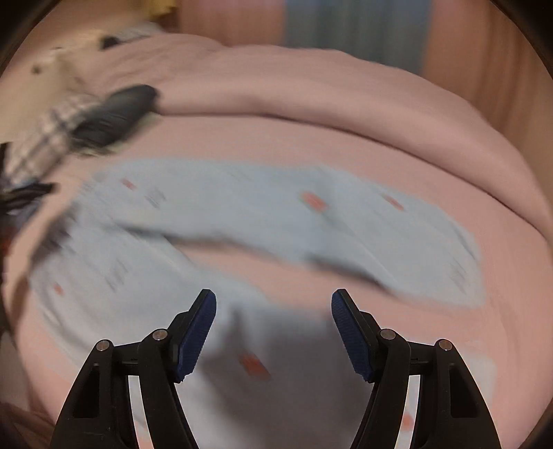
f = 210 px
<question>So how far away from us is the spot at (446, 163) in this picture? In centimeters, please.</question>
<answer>30.8 cm</answer>
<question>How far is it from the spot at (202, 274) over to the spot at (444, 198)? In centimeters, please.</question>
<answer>39.7 cm</answer>
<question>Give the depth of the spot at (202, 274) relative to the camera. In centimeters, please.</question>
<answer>21.2 cm</answer>
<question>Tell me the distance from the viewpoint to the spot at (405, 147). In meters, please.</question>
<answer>0.332 m</answer>
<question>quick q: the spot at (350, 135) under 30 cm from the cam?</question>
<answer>no</answer>
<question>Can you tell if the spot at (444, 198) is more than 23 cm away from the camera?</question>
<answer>yes</answer>
